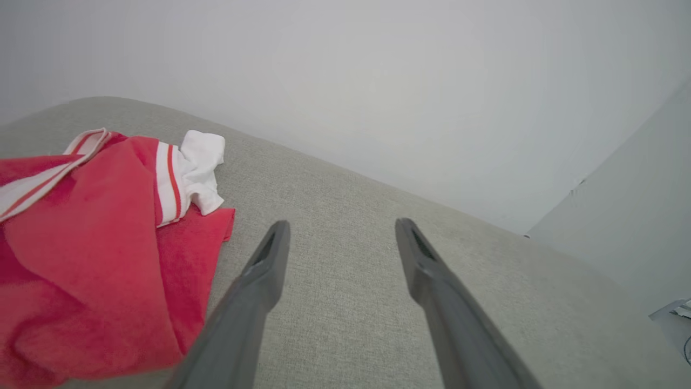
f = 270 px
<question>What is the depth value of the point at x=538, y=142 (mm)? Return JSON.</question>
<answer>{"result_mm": 541}</answer>
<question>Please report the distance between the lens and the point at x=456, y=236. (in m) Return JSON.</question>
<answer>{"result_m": 0.401}</answer>
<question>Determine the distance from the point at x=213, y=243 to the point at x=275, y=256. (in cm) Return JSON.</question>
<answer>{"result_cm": 15.7}</answer>
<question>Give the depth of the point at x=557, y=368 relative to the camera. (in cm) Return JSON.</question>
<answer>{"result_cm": 27.3}</answer>
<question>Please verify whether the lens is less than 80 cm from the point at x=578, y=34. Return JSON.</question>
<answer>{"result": true}</answer>
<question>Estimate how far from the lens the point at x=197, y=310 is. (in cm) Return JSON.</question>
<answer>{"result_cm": 18.6}</answer>
